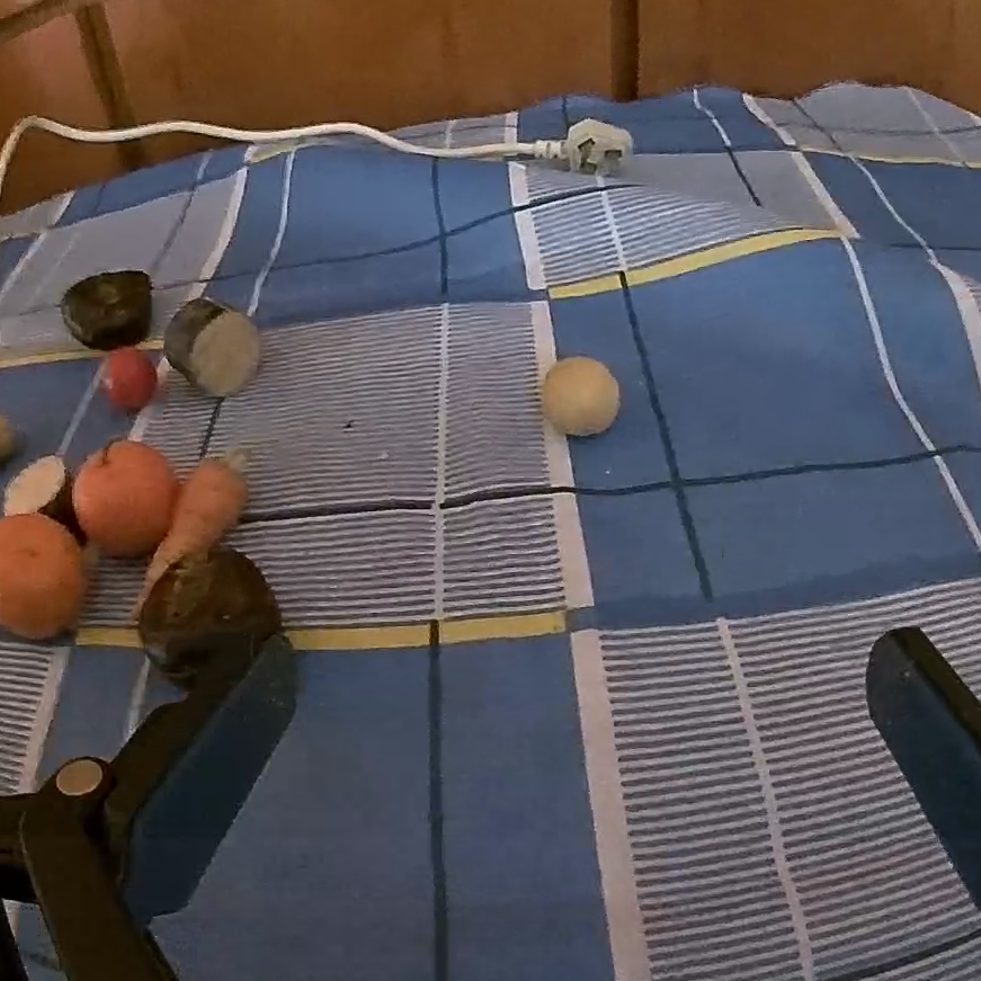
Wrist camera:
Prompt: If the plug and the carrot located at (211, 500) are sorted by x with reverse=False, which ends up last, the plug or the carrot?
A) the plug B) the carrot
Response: A

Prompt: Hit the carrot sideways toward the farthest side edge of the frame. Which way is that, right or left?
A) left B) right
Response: B

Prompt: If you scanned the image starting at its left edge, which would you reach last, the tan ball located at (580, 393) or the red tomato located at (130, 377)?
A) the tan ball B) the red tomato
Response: A

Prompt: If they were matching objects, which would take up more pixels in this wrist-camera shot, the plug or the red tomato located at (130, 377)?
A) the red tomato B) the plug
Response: A

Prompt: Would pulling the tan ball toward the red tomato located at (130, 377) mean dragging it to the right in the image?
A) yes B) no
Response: B

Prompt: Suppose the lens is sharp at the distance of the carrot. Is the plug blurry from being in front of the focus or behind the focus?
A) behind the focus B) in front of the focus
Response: A

